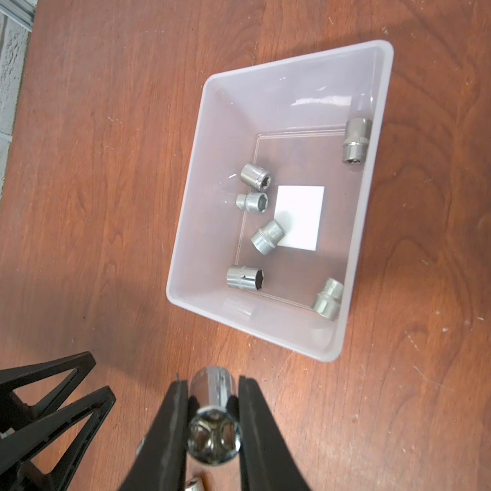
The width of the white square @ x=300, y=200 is three centimetres.
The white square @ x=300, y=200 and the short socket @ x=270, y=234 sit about three centimetres from each other.
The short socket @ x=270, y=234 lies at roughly twenty-one centimetres from the camera.
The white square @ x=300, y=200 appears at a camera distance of twenty-one centimetres.
